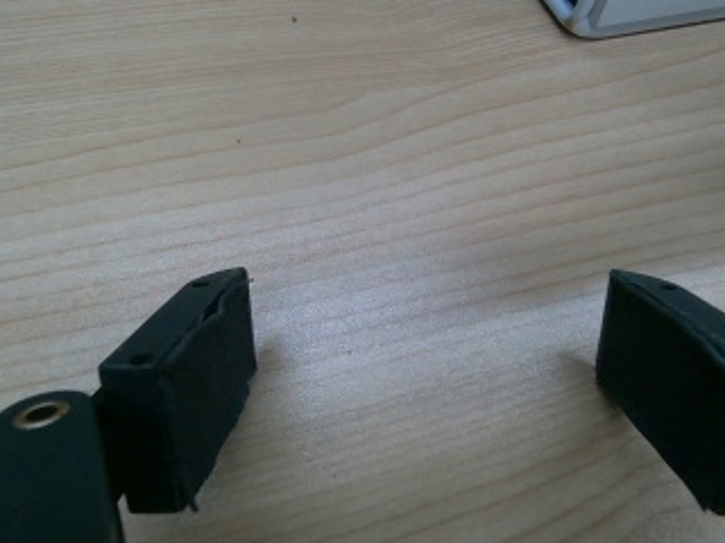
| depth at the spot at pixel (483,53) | 15.3 cm |
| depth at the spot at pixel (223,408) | 7.8 cm |
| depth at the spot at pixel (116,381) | 6.2 cm |
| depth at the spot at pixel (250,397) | 10.3 cm |
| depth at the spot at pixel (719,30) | 15.7 cm |
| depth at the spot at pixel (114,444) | 6.4 cm |
